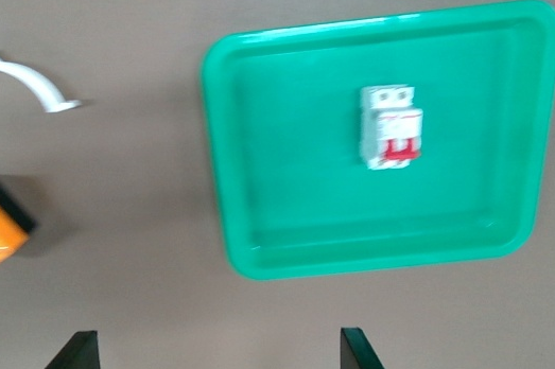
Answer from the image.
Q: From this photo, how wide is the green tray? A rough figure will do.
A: 33 cm
